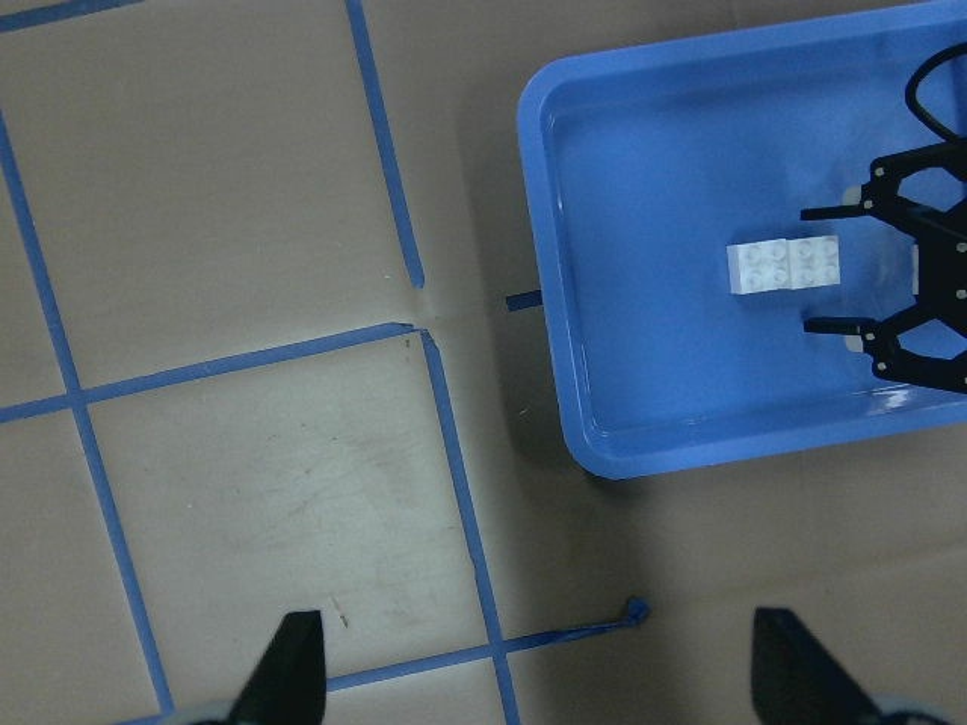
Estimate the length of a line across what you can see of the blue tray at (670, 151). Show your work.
Actual size ≈ 26.6 cm
Edges: (736, 32), (799, 448)
Size in the image = √((799 - 736)² + (448 - 32)²) = 421 px
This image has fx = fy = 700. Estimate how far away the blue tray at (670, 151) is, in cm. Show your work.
Distance from the camera = focal length × actual size / size in the image = 700 × 26.6 / 421 = 44.2 cm
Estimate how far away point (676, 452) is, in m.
0.460
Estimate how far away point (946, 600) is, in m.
0.510
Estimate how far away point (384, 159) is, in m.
0.459
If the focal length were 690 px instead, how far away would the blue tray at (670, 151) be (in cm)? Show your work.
Distance from the camera = focal length × actual size / size in the image = 690 × 26.6 / 421 = 43.6 cm
